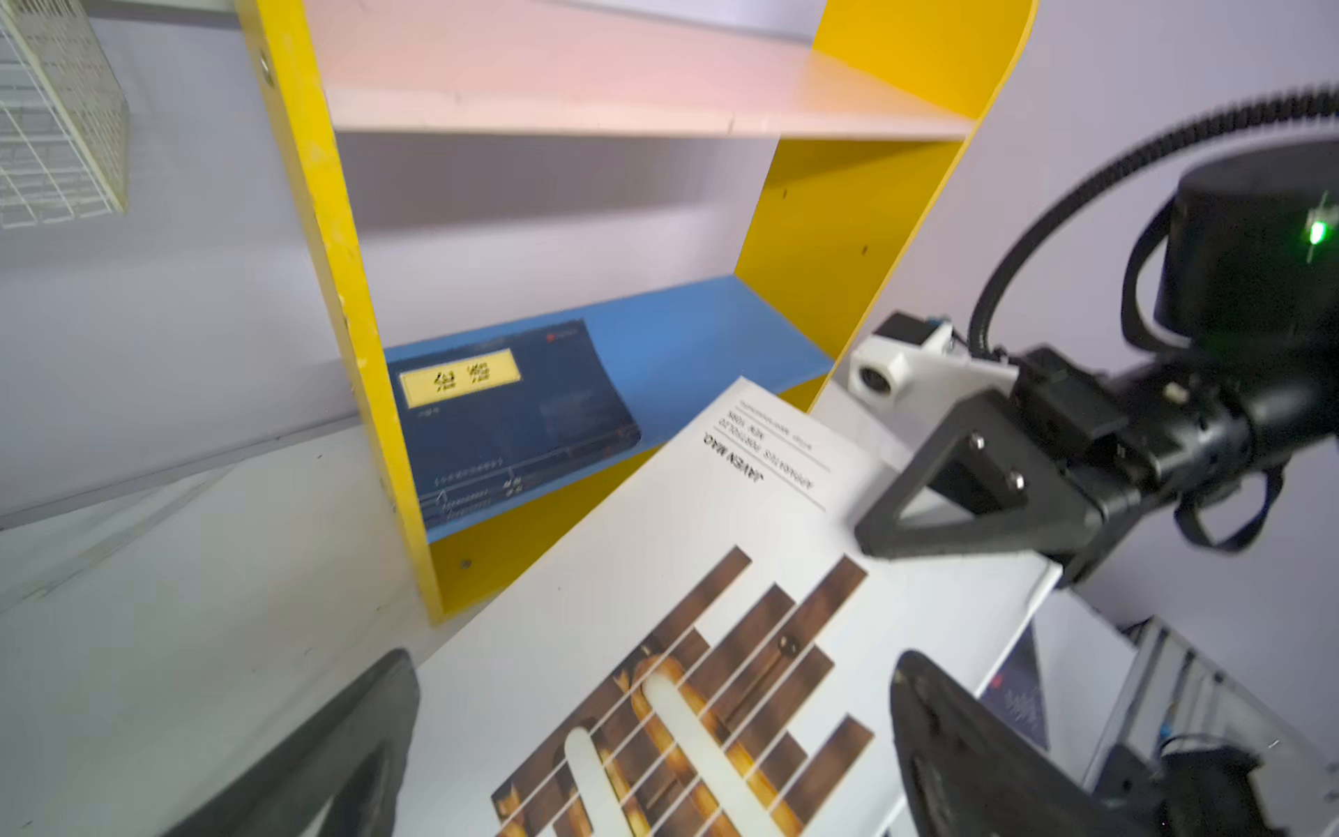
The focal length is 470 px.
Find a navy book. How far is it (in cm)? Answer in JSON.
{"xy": [513, 411], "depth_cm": 39.5}
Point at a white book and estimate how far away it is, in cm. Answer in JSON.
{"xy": [662, 690], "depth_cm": 18.8}
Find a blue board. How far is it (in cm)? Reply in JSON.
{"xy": [676, 341], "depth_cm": 55.2}
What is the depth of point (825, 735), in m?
0.164
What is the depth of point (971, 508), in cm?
20.2
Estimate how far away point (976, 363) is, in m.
0.229
